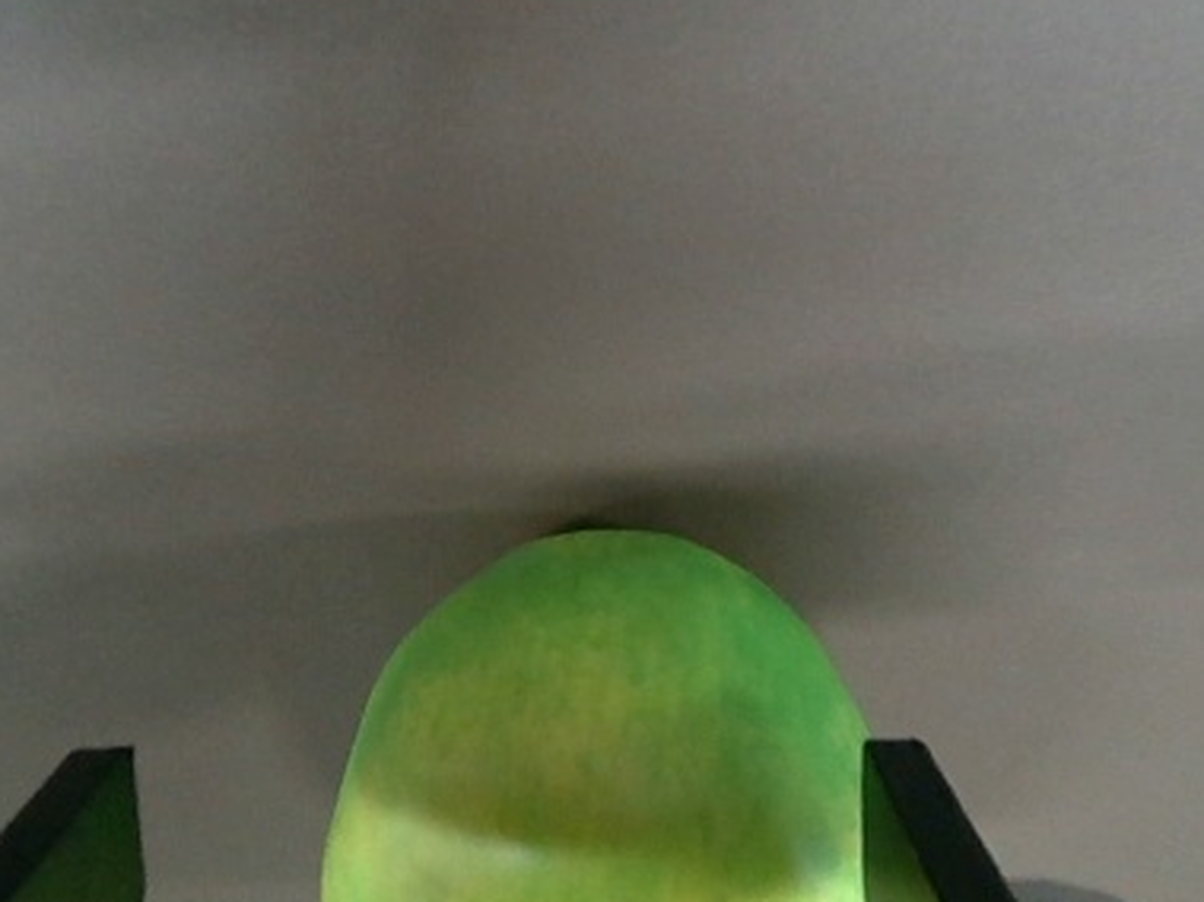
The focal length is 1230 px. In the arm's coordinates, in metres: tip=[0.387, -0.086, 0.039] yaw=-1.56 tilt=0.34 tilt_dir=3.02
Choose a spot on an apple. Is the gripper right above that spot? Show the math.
Apple: pixel (592, 868)
Spot straight below the gripper: (501, 766)
Offset right in the picture ≈ 0.013 m
Offset up in the picture ≈ 0.000 m
Picture right, in the arm's axes = (cos(yaw), sin(yaw)) = (cos(-1.56), sin(-1.56)) = (0.011, -1.000)
Picture up, in the arm's axes = (-sin(yaw), cos(yaw)) = (1.000, 0.011)
Move = offset right · picture right + offset up · picture up = 0.013 · (0.011, -1.000) + 0.000 · (1.000, 0.011) = (0.000, -0.013) m
Target = tip + move = (0.387, -0.086) + (0.000, -0.013) = (0.387, -0.099) m
Distance to move = √(0.000² + (-0.013)²) = 0.013 m
Lined up (within 0.02 m)? 0.013 < 0.02, so yes
